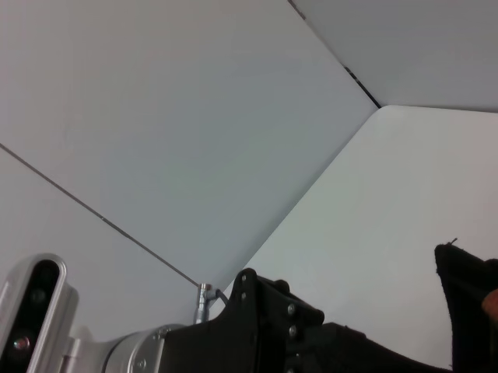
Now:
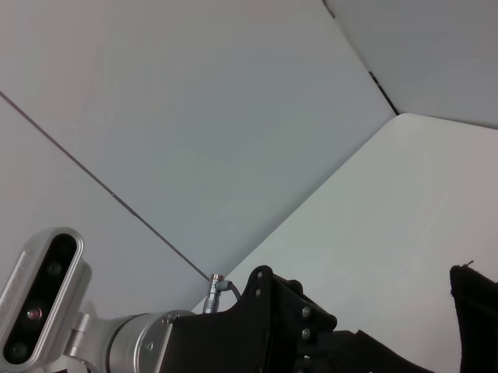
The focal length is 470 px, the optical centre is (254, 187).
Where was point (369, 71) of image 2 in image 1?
[345, 67]
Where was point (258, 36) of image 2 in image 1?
[230, 44]
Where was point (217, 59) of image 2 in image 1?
[191, 71]
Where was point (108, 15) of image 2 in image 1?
[76, 39]
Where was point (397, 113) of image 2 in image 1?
[379, 106]
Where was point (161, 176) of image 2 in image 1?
[148, 194]
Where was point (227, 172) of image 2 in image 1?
[214, 182]
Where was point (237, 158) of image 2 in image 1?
[223, 167]
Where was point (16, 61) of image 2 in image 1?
out of view
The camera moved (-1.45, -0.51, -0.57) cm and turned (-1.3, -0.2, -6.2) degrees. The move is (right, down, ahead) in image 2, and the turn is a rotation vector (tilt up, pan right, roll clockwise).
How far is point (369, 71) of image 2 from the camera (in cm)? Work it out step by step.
In image 1: (345, 67)
Lens distortion: small
With the camera's turn undone = (345, 67) rotated by (1.3, 0.2, 6.2) degrees = (360, 66)
Disparity in x = 360 − 369 = -9 px, too small to triangulate
Depth by eye ≈ 74.0 cm
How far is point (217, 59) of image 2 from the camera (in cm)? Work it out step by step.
In image 1: (191, 71)
Lens distortion: small
With the camera's turn undone = (191, 71) rotated by (1.3, 0.2, 6.2) degrees = (206, 54)
Disparity in x = 206 − 217 = -11 px
Pixels from centre = 206 − 254 = -48 px
Depth = (focal length × move right − pixels from centre × move ahead) / disparity = (470 × (-1.45) − (-48) × (-0.57)) / (-11) = (-681.5 − 27.36) / (-11) = -708.86 / (-11) = 64.4 cm
